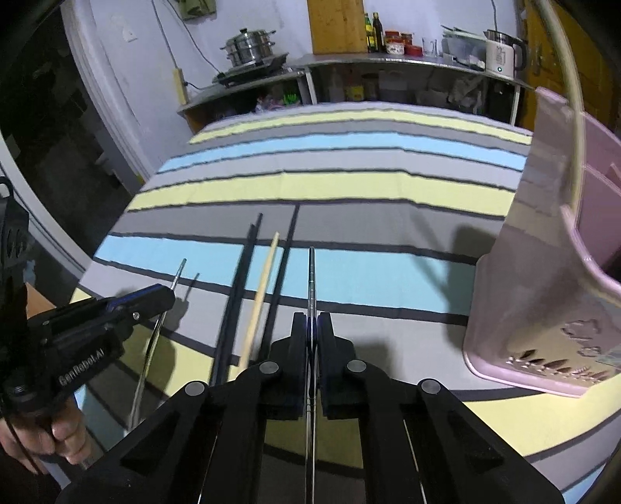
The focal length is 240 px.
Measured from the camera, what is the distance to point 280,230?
21.2 cm

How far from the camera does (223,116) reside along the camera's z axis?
3.831 ft

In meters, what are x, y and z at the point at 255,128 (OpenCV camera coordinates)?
(-0.096, -0.241, 0.387)

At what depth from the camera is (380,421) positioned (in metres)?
0.053

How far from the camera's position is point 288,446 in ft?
0.363

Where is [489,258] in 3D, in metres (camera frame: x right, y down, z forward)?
(0.131, -0.001, 0.137)

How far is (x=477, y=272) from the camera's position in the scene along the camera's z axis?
0.149 meters

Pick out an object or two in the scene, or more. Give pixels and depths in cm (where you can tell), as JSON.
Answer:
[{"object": "pink holder", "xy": [543, 291]}, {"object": "wooden chopstick", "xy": [262, 295], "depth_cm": 17.7}]

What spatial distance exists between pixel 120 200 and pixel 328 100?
90.97 inches

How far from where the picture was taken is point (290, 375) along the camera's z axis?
2.98 inches

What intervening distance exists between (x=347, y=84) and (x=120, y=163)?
1709mm

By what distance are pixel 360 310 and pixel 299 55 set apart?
1544mm

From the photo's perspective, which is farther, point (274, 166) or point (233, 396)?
point (274, 166)

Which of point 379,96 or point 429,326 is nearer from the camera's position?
point 429,326

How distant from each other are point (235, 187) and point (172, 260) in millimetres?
115

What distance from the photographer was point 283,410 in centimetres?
6.3

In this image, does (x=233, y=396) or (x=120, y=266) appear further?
(x=120, y=266)

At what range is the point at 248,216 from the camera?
0.234 m
